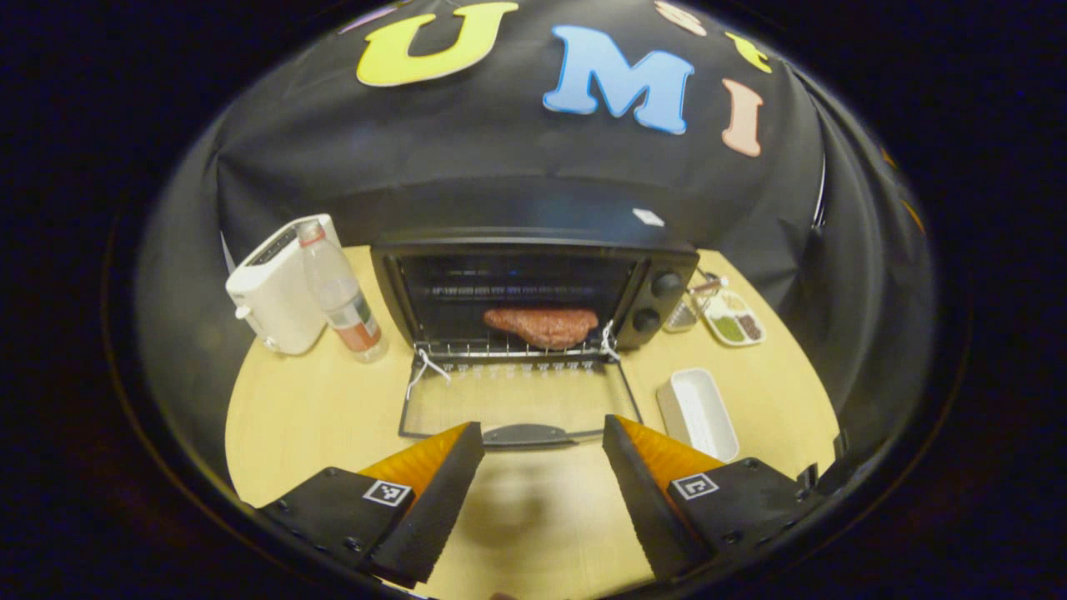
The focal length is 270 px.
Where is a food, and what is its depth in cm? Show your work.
Pixel: (543, 325)
Edges: (494, 328), (592, 330)
Size in the image = sqrt((592 - 494)^2 + (330 - 328)^2) = 98 px
Physical size ≈ 11.3 cm
Depth = focal length * physical size / size in the image = 270 * 11.3 / 98 = 31.1 cm
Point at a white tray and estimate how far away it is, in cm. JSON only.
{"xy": [698, 412], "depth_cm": 29.3}
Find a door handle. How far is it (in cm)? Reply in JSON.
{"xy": [527, 435], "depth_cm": 25.3}
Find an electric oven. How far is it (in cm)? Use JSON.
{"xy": [533, 287], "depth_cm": 27.6}
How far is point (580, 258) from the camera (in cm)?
24.8
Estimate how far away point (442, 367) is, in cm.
32.3
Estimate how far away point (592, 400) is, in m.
0.306
